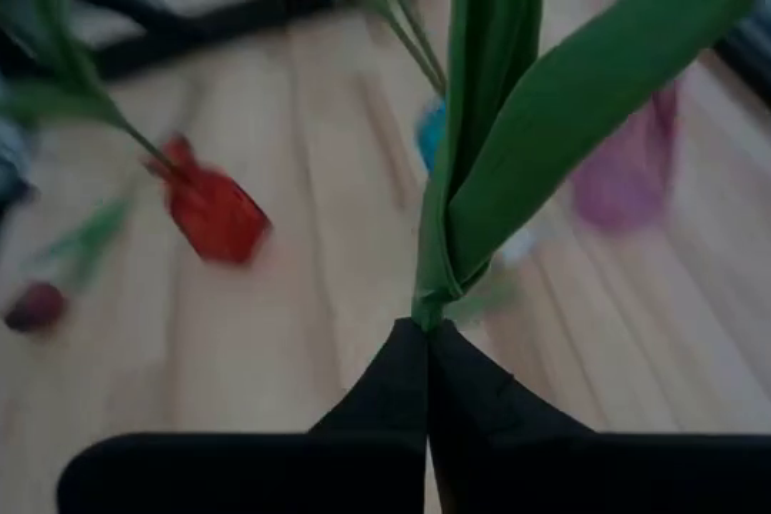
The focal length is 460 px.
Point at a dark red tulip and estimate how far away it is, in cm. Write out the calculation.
Pixel: (36, 313)
Edges: (21, 296), (51, 326)
Size in pixels = sqrt((51 - 21)^2 + (326 - 296)^2) = 42 px
True size: about 3.7 cm
Depth = focal length * true size / size in pixels = 460 * 3.7 / 42 = 40.5 cm
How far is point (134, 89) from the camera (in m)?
0.563
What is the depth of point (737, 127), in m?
0.361
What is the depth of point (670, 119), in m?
0.270
